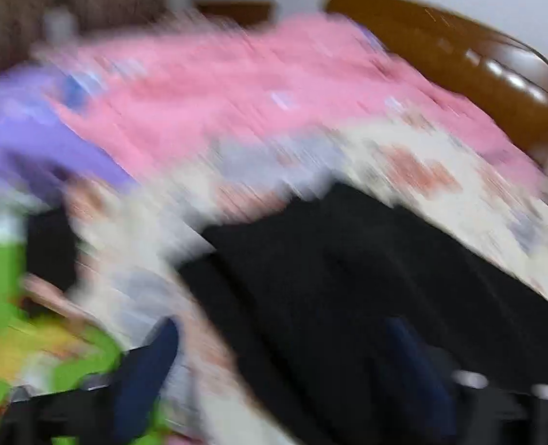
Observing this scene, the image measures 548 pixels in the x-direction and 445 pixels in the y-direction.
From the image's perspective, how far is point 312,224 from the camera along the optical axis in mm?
212

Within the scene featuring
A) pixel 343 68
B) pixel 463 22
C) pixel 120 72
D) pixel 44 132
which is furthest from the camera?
pixel 463 22

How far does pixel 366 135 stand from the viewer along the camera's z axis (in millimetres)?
382

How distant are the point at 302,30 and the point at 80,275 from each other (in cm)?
159.9

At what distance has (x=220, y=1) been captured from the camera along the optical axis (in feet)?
8.663

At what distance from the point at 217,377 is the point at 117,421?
0.316ft

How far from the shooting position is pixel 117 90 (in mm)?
485

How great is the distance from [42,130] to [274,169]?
32.7 centimetres

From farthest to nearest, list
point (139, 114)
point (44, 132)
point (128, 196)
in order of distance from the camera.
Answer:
point (139, 114) > point (44, 132) > point (128, 196)

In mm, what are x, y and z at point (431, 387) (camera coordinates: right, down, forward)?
(43, 45, 64)

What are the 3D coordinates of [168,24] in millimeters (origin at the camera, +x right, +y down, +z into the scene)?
(-1226, -2306, 2740)

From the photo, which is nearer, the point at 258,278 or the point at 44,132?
the point at 258,278

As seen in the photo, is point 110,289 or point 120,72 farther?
point 120,72

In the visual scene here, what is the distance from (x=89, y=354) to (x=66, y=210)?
7.23 inches

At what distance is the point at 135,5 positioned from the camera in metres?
2.753

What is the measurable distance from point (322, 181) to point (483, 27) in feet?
5.953

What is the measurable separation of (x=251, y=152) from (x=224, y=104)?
237 millimetres

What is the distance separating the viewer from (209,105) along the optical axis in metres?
0.469

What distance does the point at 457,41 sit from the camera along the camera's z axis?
4.119 feet

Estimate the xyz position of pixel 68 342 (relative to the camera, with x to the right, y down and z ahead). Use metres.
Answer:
(-0.161, 0.090, 0.178)

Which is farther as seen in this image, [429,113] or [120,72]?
[429,113]

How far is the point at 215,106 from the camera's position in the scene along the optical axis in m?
0.465

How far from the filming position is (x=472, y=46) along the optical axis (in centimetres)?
120.3
